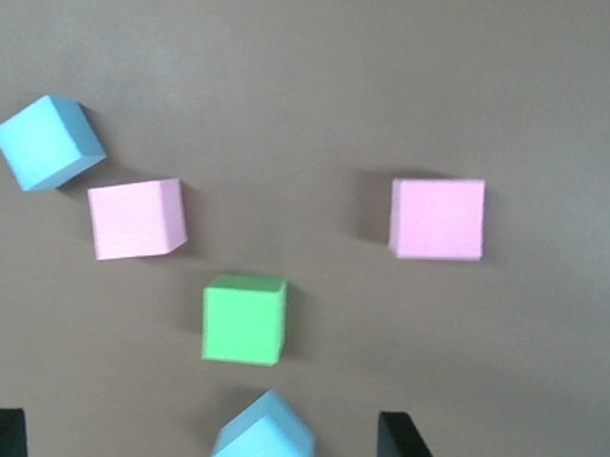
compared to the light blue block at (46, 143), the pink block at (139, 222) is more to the right in this shot.
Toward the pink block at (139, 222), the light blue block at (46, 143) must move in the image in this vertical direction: down.
